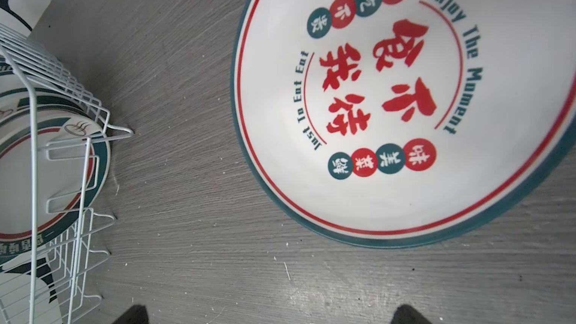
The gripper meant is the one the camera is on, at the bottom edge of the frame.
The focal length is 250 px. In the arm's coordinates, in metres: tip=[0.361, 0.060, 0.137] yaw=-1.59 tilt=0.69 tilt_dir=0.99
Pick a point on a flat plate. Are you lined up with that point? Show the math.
Flat plate: at (425, 100)
Going straight down, the gripper lands at: (353, 241)
Offset right in the picture: about 0.034 m
Offset up in the picture: about 0.084 m
Picture right, in the arm's axes = (cos(yaw), sin(yaw)) = (cos(-1.59), sin(-1.59)) = (-0.019, -1.000)
Picture up, in the arm's axes = (-sin(yaw), cos(yaw)) = (1.000, -0.019)
Move = offset right * picture right + offset up * picture up = 0.034 * (-0.019, -1.000) + 0.084 * (1.000, -0.019) = (0.083, -0.036) m
Target = tip + move = (0.361, 0.060) + (0.083, -0.036) = (0.444, 0.024) m
Distance to move = sqrt(0.083^2 + (-0.036)^2) = 0.090 m
Lined up (within 0.02 m)? 0.090 >= 0.02, so no
